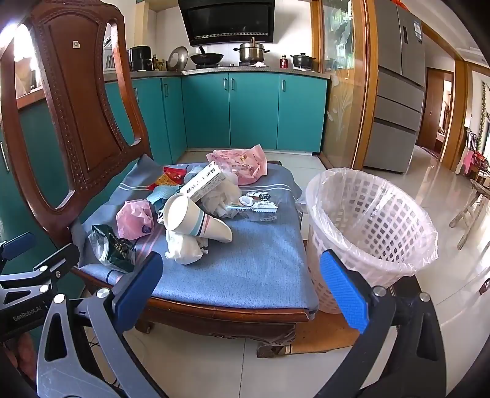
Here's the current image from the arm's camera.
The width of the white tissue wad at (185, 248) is 5cm.
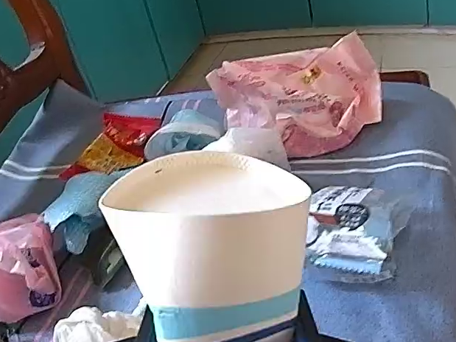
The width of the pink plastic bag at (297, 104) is 8cm.
